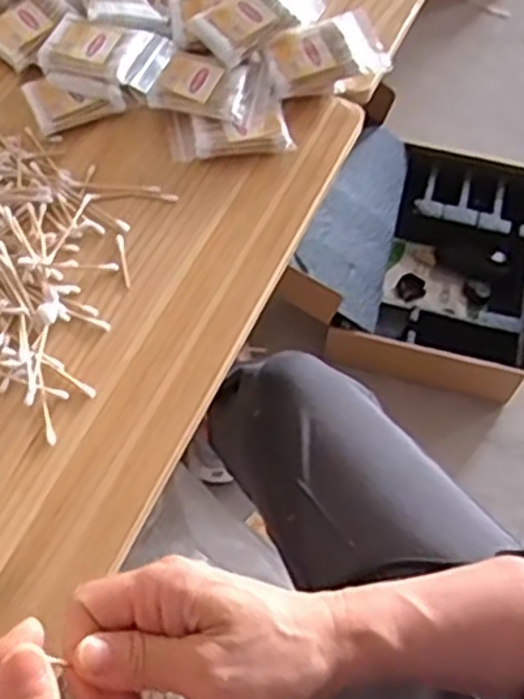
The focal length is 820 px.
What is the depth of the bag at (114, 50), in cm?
65.9
